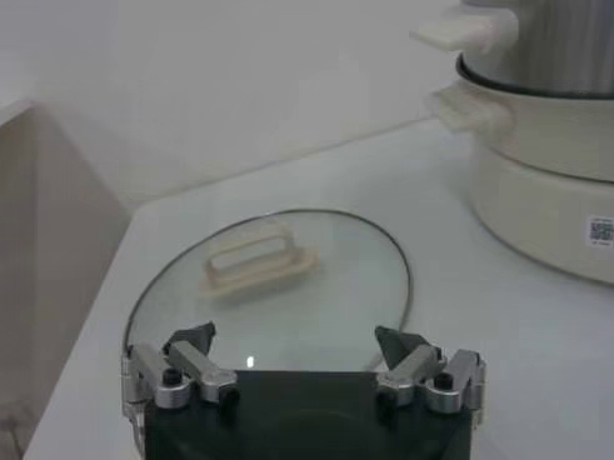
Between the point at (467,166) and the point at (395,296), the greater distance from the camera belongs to the point at (467,166).
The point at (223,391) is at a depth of 145 mm.
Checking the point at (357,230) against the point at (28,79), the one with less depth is the point at (357,230).
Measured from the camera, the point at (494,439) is 254 mm away.
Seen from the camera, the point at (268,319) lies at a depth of 375 mm.
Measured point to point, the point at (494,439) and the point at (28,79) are 680 mm apart.
